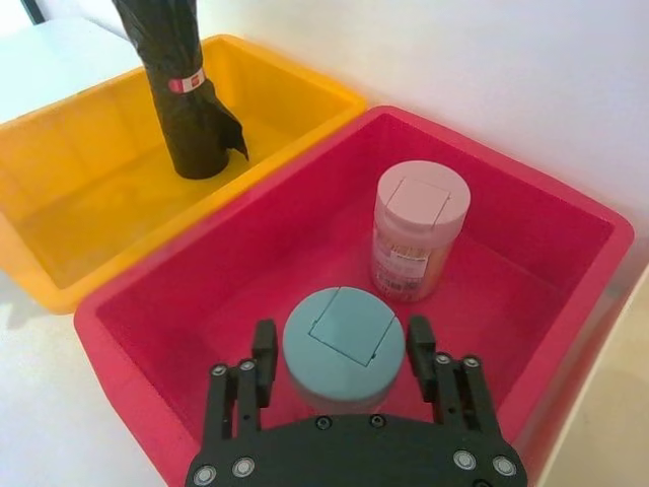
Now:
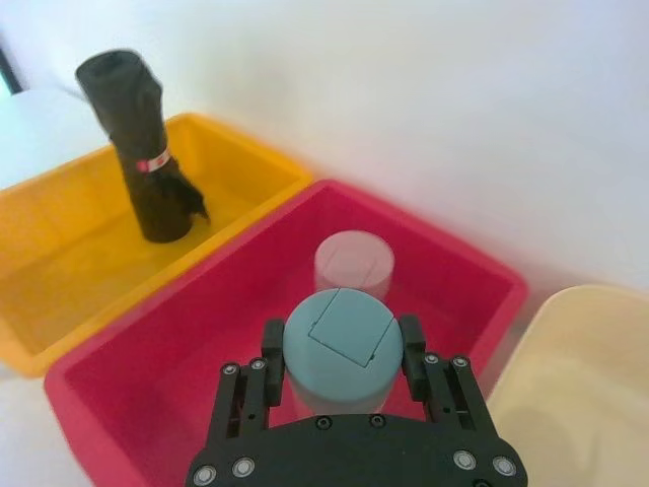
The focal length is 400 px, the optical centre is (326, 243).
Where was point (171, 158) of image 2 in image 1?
[207, 80]
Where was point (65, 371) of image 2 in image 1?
[94, 310]
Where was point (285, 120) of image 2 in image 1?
[335, 38]
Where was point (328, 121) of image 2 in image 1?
[387, 35]
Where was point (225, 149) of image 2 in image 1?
[265, 75]
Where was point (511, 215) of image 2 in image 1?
[614, 145]
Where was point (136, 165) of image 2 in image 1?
[168, 85]
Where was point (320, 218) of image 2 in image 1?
[374, 152]
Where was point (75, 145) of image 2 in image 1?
[102, 77]
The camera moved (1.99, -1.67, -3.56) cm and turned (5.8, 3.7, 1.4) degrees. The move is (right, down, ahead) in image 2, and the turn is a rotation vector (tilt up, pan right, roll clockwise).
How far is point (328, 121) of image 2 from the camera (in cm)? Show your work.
In image 1: (387, 35)
Lens distortion: small
With the camera's turn undone = (387, 35) rotated by (-5.8, -3.7, -1.4) degrees = (354, 84)
Disparity in y = 84 − 121 = -37 px
Pixels from centre = 84 − 243 = -159 px
Depth = (focal length × move down − pixels from centre × move ahead) / disparity = (400 × (-1.67) − (-159) × (-3.56)) / (-37) = (-668 − 566.04) / (-37) = -1234.04 / (-37) = 33.4 cm
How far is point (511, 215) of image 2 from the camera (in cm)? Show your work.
In image 1: (614, 145)
Lens distortion: small
With the camera's turn undone = (614, 145) rotated by (-5.8, -3.7, -1.4) degrees = (570, 184)
Disparity in x = 570 − 511 = 59 px
Pixels from centre = 570 − 326 = 244 px
Depth = (focal length × move right − pixels from centre × move ahead) / disparity = (400 × 1.99 − 244 × (-3.56)) / 59 = (796 − (-868.64)) / 59 = 1664.64 / 59 = 28.2 cm
